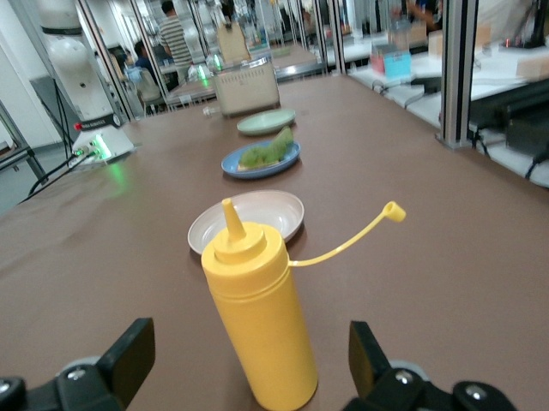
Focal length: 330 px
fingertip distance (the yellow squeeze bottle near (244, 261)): 0.060 metres
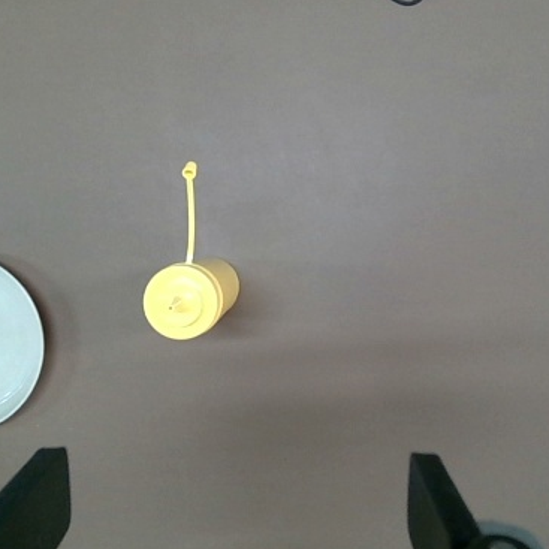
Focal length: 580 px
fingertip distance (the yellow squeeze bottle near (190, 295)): 0.307 metres
